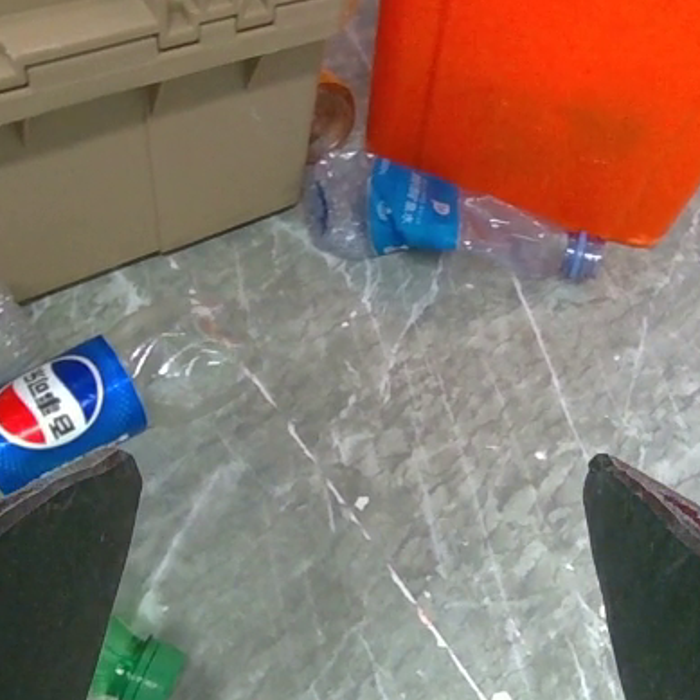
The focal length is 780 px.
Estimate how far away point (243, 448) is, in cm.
43.3
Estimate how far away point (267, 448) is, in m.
0.435
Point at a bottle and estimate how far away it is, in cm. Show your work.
Pixel: (384, 209)
Edge pixels: (308, 188), (555, 277)
Size in the image = sqrt((555 - 308)**2 + (277 - 188)**2) = 263 px
Real size ~ 17.7 cm
Distance = focal length * real size / size in the image = 780 * 17.7 / 263 = 52.5 cm
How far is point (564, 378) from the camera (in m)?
0.494
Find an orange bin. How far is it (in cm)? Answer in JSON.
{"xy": [580, 56], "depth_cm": 45.2}
